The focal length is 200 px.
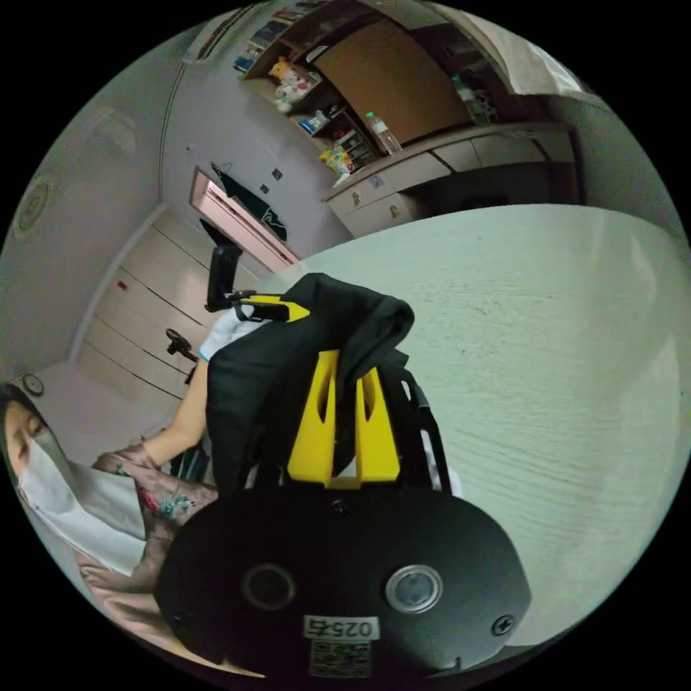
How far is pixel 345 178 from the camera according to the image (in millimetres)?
1120

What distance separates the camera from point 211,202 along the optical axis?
7.789ft

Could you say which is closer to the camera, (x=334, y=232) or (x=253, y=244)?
(x=334, y=232)

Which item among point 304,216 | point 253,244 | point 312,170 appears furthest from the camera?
point 253,244

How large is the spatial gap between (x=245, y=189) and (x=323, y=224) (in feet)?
3.821

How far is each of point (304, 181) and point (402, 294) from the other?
228.0 cm

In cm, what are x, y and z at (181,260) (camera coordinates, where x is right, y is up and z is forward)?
(-315.3, 174.8, 283.3)

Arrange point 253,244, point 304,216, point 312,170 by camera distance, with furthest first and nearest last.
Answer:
point 253,244 > point 304,216 > point 312,170

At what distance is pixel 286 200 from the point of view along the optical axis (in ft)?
6.445

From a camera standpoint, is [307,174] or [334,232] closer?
[307,174]

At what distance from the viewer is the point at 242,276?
3803 mm

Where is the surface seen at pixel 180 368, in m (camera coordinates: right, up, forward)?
(-3.224, -0.285, 3.106)

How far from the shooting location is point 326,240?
2.391 m

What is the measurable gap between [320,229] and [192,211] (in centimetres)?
251.1

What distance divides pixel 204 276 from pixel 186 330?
3.597ft

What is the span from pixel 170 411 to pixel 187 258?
9.743ft

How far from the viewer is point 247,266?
146.16 inches

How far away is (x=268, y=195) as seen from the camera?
1952 millimetres

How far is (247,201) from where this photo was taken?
2.005 metres

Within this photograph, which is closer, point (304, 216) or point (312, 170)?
point (312, 170)

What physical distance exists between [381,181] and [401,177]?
0.418 ft

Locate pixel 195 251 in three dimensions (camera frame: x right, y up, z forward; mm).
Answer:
(-2957, 1950, 2974)

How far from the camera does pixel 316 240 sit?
8.049 feet
